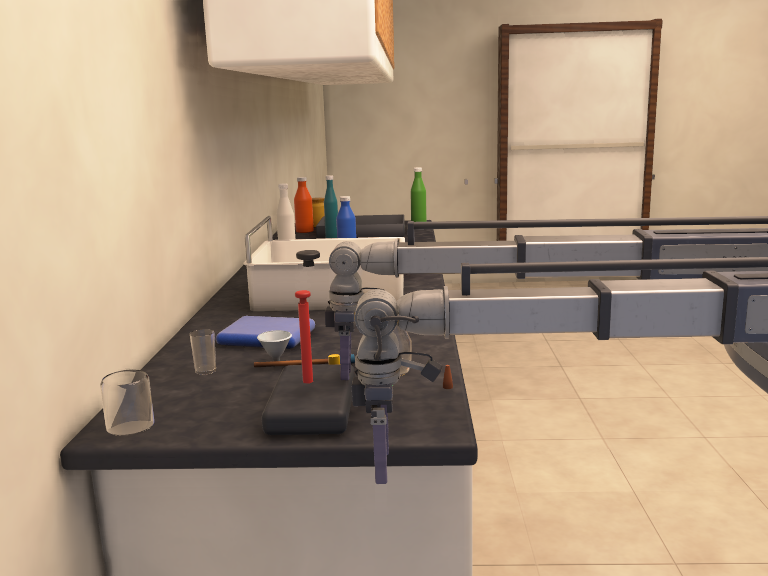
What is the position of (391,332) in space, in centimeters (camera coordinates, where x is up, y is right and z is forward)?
(-6.4, 1.1, 104.2)

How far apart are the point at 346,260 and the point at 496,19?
4624 mm

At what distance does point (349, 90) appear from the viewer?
5640 mm

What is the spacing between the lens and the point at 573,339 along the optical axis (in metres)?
4.549

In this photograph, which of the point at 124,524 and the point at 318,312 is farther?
the point at 318,312

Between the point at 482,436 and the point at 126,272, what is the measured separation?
2058 millimetres

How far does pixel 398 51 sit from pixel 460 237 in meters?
1.538

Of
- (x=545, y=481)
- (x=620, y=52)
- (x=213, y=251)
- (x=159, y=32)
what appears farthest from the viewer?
(x=620, y=52)

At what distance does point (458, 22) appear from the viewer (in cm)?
548.8

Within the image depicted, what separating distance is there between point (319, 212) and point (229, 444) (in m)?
2.315

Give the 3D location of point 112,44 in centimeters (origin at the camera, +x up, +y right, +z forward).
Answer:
(54.4, -60.7, 161.5)

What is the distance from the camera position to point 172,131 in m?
2.013

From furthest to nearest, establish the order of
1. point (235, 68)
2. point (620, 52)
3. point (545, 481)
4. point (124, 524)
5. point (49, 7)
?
point (620, 52) > point (545, 481) > point (235, 68) > point (124, 524) > point (49, 7)

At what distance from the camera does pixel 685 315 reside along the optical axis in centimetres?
101.1

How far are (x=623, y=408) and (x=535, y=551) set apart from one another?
4.282ft

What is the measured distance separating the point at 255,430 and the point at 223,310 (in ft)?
2.852

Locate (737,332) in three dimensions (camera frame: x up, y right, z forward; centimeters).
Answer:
(-6.2, 49.3, 100.7)

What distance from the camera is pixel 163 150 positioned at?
1.936 m

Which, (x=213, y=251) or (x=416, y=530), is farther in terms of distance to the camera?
(x=213, y=251)

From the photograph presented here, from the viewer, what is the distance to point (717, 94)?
556.2 cm

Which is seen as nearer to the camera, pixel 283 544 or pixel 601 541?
pixel 283 544

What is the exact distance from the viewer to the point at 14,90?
1.207 m

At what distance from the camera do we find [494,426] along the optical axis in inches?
133.32
